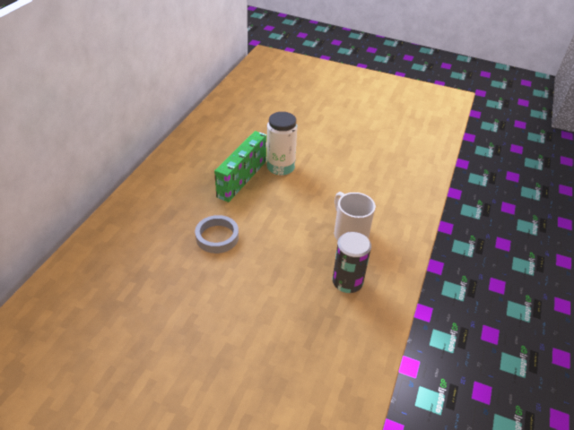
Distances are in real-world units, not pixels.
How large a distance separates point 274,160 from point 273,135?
7.5cm

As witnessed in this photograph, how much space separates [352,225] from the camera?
1147 millimetres

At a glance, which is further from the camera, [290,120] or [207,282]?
[290,120]

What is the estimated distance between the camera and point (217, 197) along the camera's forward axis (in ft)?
4.240

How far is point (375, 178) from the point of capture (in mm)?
1370

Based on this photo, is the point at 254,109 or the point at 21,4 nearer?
the point at 21,4

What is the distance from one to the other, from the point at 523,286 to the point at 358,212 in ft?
3.321

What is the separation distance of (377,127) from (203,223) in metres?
0.627

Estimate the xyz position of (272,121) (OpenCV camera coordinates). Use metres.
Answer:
(-0.035, -0.225, 1.271)

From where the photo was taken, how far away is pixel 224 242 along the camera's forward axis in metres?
1.158

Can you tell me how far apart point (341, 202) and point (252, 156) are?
0.891 feet

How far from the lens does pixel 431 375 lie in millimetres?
1644

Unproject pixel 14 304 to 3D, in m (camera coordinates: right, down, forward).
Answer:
(-0.540, 0.177, 1.051)

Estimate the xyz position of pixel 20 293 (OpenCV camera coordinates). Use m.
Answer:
(-0.539, 0.158, 1.070)

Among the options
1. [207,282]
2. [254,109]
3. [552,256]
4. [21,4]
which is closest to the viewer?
[21,4]

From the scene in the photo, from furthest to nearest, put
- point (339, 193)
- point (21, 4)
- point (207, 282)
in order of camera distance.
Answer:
point (339, 193) > point (207, 282) > point (21, 4)

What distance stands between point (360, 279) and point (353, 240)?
0.088 m

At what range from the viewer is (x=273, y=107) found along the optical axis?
1.595 m

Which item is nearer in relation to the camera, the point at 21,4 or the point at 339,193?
the point at 21,4

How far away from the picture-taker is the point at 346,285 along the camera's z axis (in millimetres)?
1077

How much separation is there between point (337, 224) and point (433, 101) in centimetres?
69.1

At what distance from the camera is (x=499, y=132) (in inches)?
102.86

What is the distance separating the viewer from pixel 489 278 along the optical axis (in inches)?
76.23
